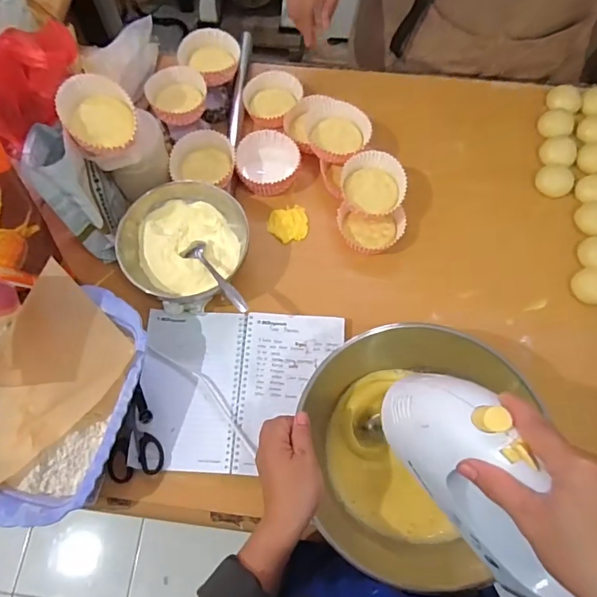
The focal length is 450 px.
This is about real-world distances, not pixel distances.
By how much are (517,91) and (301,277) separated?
0.46 metres

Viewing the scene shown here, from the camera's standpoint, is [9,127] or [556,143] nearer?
[9,127]

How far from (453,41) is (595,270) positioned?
0.41 metres

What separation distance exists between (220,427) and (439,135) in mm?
557

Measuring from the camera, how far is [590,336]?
60.6 cm

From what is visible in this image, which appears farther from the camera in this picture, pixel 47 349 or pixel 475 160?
pixel 475 160

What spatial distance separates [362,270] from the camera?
0.65 meters

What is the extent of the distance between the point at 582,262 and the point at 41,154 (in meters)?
0.72

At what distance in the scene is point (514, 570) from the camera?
32.3cm

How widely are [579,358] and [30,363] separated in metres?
0.69

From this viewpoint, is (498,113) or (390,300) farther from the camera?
(498,113)

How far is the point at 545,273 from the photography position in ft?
2.12

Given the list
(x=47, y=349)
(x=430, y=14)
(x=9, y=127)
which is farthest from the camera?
(x=430, y=14)

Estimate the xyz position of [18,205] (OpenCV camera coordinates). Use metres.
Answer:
(-0.321, -0.104, 0.512)

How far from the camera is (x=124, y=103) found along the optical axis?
1.826 feet

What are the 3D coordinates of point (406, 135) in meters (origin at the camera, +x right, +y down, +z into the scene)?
(0.168, -0.254, 0.739)

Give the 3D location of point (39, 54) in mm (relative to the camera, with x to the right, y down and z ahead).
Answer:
(-310, -288, 548)

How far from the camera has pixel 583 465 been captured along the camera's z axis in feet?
0.84

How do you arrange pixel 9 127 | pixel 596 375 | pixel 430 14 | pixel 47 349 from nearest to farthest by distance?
pixel 47 349 < pixel 596 375 < pixel 9 127 < pixel 430 14

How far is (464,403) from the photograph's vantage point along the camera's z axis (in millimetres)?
326

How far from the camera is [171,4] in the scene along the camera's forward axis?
1891 millimetres

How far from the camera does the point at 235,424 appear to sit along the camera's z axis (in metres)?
0.55

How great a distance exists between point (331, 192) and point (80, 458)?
1.649ft
